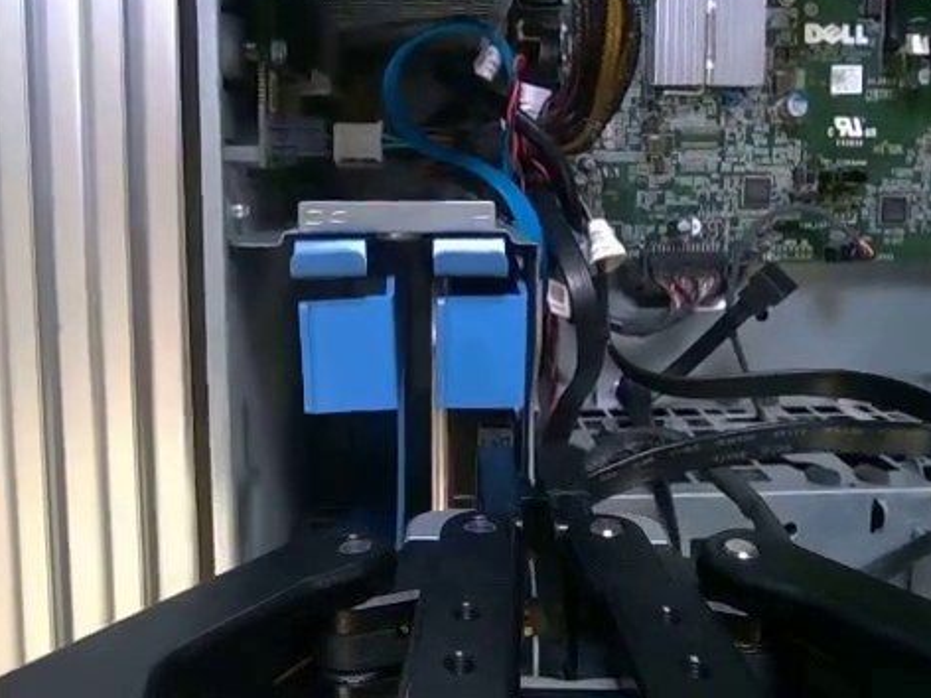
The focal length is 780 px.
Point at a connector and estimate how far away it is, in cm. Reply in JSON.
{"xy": [608, 251], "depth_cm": 22.9}
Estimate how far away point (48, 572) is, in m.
0.334
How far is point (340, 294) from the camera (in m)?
0.175
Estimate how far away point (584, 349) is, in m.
0.213
